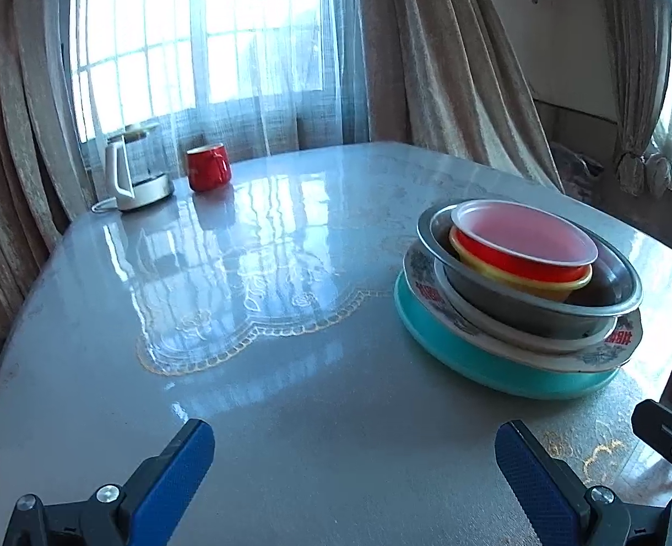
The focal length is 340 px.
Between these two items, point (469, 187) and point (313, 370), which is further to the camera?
point (469, 187)

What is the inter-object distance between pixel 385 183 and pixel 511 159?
1.072 m

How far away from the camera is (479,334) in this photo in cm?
18.8

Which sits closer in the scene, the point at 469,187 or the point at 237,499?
the point at 237,499

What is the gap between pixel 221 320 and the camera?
10.83 inches

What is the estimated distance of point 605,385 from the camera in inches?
6.59

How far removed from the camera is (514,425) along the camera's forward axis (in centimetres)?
9.0

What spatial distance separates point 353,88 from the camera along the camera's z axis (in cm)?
117.6

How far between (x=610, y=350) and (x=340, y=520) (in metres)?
0.195

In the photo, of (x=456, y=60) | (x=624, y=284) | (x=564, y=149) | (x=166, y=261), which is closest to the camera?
(x=624, y=284)

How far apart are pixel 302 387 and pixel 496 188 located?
22.26 inches

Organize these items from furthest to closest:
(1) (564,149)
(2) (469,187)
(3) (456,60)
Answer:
(1) (564,149) > (3) (456,60) > (2) (469,187)

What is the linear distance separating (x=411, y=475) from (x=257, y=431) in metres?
0.092

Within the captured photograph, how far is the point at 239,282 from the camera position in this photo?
1.069 ft

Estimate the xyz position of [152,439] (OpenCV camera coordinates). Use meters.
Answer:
(-0.118, 0.100, 0.172)

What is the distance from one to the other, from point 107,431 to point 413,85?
1285 mm

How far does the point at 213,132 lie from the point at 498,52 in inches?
48.03

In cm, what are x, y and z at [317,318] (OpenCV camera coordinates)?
(-1.5, 3.6, 27.1)

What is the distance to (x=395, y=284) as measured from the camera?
0.284 m

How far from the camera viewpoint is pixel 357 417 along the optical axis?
0.185 meters

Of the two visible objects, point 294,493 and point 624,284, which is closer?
point 294,493

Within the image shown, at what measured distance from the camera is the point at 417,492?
0.140 meters

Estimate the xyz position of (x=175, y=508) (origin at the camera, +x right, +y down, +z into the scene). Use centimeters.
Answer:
(-4.6, 6.3, 6.9)
